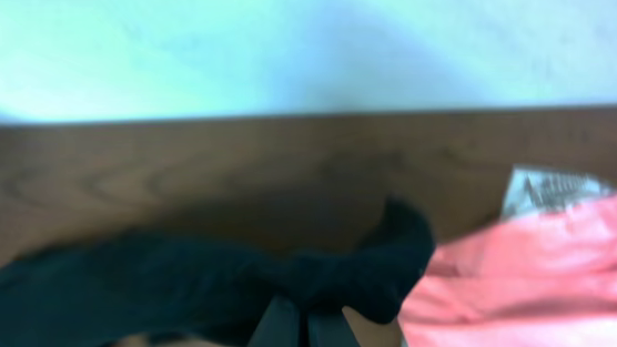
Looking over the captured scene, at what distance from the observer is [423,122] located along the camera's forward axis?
52.0 centimetres

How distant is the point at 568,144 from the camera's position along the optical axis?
1.635 ft

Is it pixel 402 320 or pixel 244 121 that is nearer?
pixel 402 320

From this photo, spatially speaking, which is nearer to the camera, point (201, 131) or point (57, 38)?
point (57, 38)

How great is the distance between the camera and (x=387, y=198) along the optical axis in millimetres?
469

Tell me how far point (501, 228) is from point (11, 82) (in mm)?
635

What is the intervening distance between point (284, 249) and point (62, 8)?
0.354m

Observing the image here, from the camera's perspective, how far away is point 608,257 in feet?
1.346

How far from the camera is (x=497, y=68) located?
453 mm

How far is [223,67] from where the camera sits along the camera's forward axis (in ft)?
1.441

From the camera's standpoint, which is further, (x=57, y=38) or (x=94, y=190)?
(x=94, y=190)

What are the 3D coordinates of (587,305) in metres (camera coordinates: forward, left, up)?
(0.383, -0.297, -0.140)

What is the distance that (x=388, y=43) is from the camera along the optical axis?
16.31 inches

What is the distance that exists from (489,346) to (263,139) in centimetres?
36.7

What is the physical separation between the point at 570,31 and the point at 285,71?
326 mm

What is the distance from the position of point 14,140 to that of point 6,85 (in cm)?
10.5

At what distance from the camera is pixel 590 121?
0.513 m

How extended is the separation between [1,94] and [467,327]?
2.104 ft

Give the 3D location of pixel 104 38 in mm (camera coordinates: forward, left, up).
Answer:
(395, 227, 151)

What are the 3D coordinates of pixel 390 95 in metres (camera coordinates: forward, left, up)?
(0.496, -0.112, 0.107)

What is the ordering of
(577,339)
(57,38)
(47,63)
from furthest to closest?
1. (47,63)
2. (57,38)
3. (577,339)

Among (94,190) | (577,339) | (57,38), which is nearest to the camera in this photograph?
(577,339)

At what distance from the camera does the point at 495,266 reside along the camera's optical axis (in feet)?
1.335
